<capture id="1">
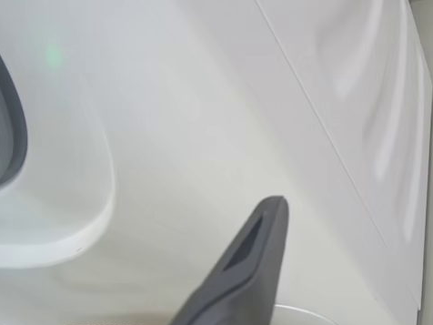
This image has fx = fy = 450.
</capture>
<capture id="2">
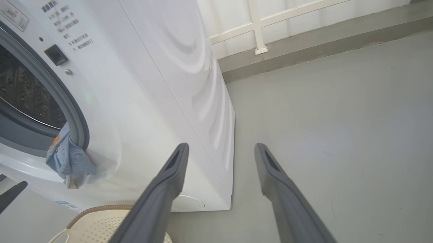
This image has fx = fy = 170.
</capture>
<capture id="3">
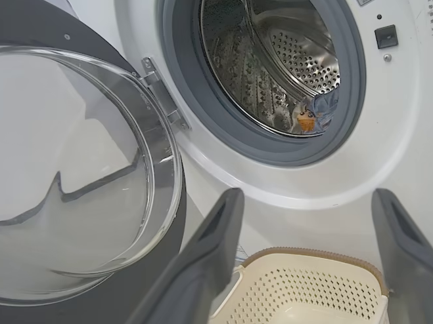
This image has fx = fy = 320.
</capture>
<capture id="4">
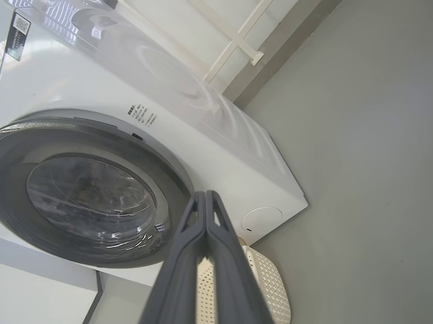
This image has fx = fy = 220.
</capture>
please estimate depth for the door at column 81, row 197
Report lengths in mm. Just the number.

475

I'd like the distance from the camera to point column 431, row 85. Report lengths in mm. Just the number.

471

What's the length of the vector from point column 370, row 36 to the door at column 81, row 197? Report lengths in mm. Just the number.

896

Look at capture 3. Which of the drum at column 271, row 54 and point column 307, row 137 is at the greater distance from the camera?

drum at column 271, row 54

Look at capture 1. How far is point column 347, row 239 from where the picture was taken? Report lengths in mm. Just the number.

278

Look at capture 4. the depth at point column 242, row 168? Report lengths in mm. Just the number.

445

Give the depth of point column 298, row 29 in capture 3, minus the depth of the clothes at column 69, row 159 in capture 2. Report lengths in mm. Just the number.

334

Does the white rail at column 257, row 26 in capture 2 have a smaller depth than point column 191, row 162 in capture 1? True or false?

false

